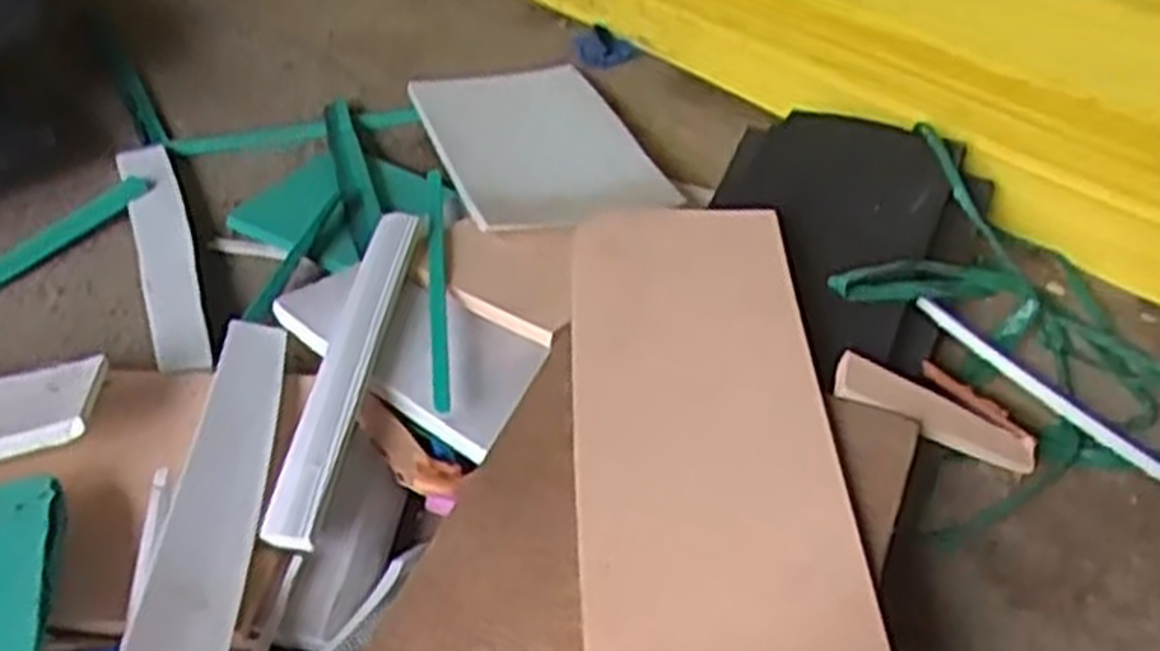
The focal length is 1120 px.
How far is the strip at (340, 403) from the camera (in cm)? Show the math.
Opposite edges: (397, 211), (282, 549)
Actual size ≈ 21.9 cm
Apparent size = √((397 − 282)² + (549 − 211)²) = 357 px
Depth = focal length × actual size ÷ apparent size = 1120 × 21.9 ÷ 357 = 68.7 cm
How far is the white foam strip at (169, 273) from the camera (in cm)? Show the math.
Opposite edges: (144, 147), (188, 371)
Actual size ≈ 17.0 cm
Apparent size = √((188 − 144)² + (371 − 147)²) = 228 px
Depth = focal length × actual size ÷ apparent size = 1120 × 17.0 ÷ 228 = 83.5 cm
